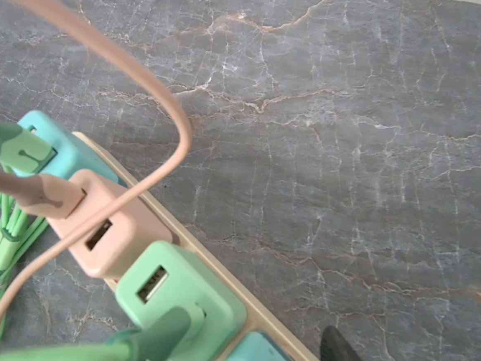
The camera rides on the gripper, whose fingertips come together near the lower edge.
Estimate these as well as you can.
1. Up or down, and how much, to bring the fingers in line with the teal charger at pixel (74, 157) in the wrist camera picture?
0.046 metres up
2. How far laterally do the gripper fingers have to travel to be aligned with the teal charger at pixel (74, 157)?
0.067 metres to the left
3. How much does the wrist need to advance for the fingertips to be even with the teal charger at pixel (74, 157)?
0.050 metres
